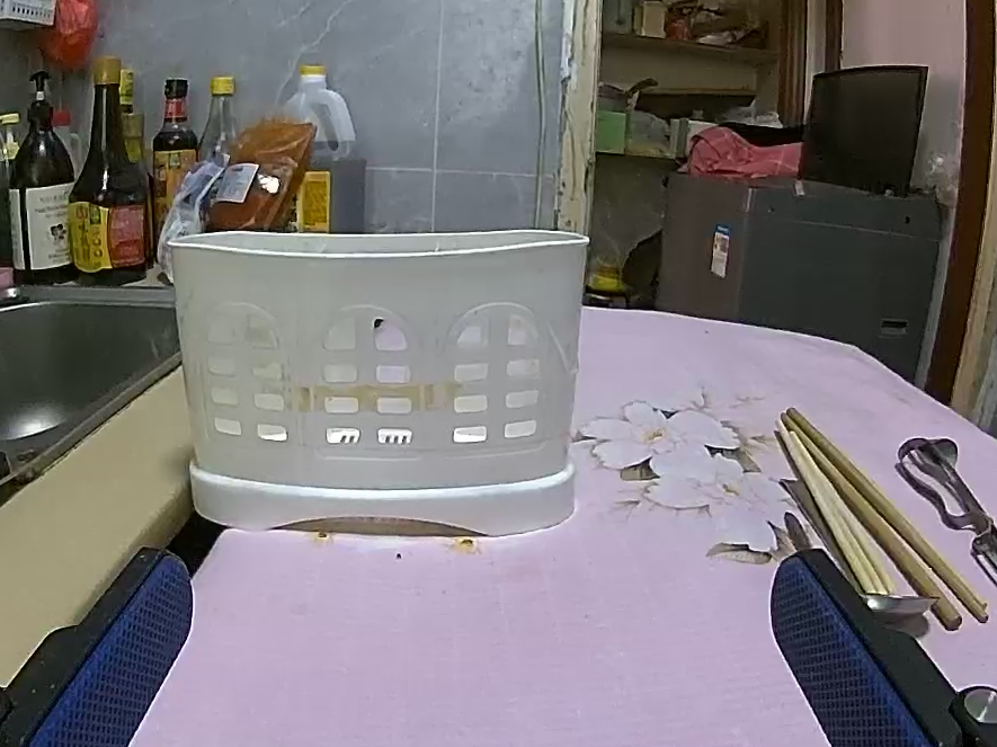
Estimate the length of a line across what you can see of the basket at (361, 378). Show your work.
Real size ≈ 17.7 cm
Edges: (186, 384), (574, 381)
Apparent size = √((574 − 186)² + (384 − 381)²) = 388 px
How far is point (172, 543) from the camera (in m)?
0.319
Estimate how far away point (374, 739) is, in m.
0.186
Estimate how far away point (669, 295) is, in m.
1.660
